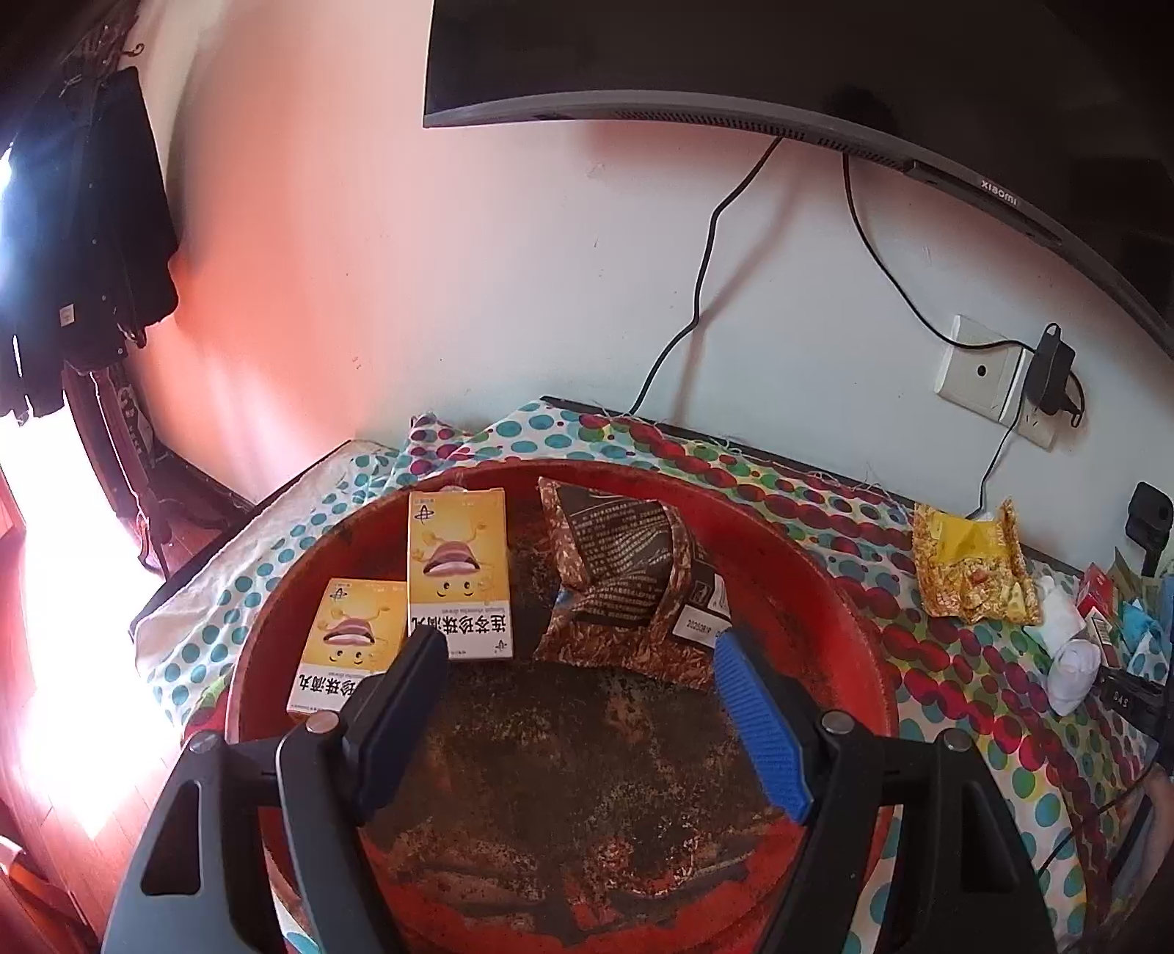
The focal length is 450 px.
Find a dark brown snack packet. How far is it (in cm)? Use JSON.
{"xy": [642, 597], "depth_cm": 19.5}
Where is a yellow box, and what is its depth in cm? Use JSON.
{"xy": [458, 561], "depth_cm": 21.5}
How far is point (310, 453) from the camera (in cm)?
79.6
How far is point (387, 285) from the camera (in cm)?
51.6
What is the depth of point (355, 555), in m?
0.25
